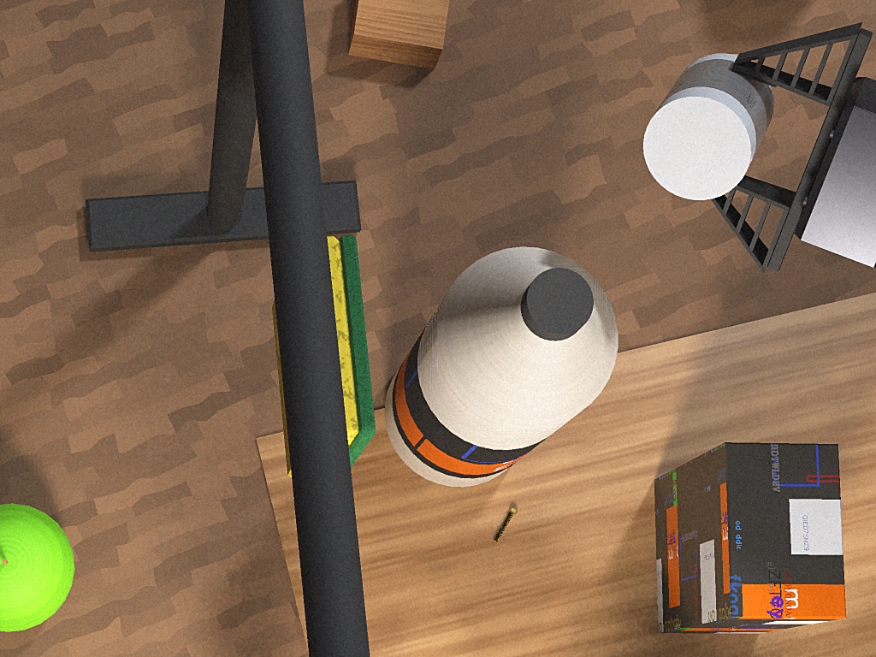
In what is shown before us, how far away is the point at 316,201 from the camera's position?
69.5cm

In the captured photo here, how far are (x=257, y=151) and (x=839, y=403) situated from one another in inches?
15.15

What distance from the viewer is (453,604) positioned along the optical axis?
115.5cm

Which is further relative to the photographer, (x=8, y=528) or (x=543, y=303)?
(x=8, y=528)

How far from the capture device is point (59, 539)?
108.6 cm

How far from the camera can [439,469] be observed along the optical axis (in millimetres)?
1121

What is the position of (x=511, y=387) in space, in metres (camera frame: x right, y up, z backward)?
(0.034, -0.028, -0.923)

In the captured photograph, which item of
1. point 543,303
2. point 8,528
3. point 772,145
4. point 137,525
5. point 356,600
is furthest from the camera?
point 772,145

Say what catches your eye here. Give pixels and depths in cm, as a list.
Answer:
- bottle (707,129): 85.9 cm

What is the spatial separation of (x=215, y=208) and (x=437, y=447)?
192 mm

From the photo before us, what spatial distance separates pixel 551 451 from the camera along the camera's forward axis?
1181 mm

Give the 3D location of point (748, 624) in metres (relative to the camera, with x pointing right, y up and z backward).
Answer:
(0.170, -0.162, -1.085)

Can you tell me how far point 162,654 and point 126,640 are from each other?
0.022 m

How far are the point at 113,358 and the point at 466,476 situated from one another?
0.219 meters

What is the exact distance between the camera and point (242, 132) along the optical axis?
98.2 cm

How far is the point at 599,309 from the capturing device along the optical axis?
0.933m

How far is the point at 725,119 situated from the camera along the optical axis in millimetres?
855

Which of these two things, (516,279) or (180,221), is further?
(180,221)
